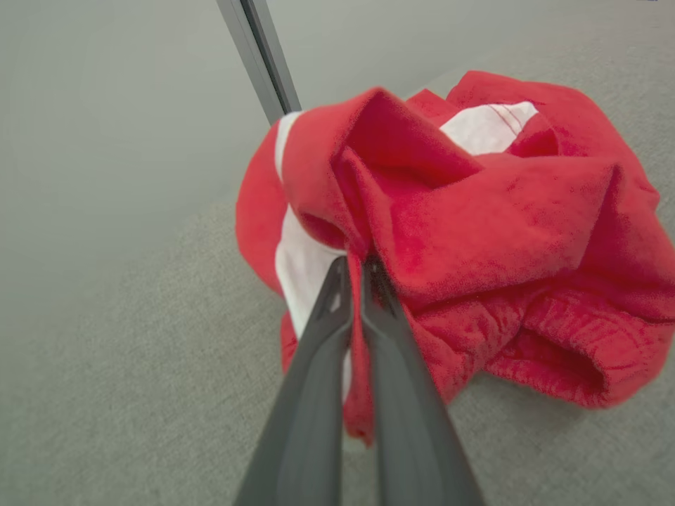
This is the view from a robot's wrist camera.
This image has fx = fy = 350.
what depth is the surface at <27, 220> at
47.4 cm.
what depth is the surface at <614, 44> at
31.8 cm.
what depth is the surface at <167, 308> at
24.6 cm.
